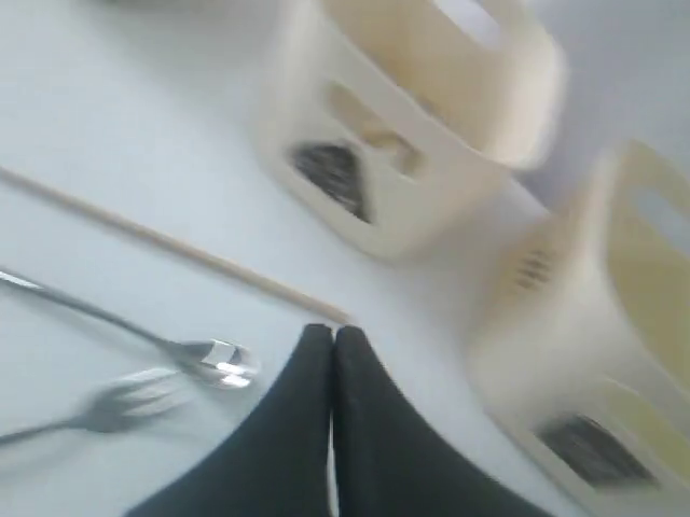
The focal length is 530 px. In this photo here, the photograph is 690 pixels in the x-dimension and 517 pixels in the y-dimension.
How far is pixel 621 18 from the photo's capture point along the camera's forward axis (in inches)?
21.23

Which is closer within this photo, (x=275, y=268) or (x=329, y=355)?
(x=329, y=355)

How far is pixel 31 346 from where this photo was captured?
29.0 cm

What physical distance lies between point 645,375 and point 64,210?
36.8 centimetres

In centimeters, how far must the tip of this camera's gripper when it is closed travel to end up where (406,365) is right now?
28.4

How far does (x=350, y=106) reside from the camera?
35.7cm

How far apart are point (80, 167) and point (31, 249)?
6.9 cm

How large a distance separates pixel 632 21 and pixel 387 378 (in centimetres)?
57.2

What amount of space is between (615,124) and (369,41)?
0.971ft

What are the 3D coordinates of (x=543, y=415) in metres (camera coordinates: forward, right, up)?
(0.382, 0.143, -0.127)

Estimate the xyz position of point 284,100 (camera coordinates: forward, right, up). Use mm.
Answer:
(388, -44, 99)

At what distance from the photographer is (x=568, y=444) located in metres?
0.380

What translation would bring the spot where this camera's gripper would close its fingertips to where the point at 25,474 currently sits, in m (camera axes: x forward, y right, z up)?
(0.137, -0.152, -0.082)

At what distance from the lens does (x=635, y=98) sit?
1.865ft

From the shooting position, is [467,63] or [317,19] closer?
[317,19]

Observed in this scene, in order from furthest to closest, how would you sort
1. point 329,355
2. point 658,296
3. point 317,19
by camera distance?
1. point 658,296
2. point 317,19
3. point 329,355

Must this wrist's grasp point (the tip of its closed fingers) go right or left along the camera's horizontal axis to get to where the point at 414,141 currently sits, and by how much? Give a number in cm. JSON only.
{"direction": "right", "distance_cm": 4.6}

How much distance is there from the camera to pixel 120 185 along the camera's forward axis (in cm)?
36.7

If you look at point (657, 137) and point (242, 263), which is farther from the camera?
point (657, 137)

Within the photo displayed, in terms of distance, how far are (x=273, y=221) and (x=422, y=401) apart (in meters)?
0.173

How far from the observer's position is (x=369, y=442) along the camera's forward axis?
0.267 feet

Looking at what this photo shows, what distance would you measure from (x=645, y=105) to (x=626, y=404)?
1.200 feet

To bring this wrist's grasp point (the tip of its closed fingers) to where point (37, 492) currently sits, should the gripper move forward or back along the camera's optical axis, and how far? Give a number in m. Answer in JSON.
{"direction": "forward", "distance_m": 0.135}

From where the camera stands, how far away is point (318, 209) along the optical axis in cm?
43.3

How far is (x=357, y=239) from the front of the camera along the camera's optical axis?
435 mm

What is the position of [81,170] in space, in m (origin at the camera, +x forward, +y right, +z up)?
(0.359, -0.176, 0.044)

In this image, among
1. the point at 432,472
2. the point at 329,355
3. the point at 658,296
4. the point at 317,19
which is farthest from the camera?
the point at 658,296
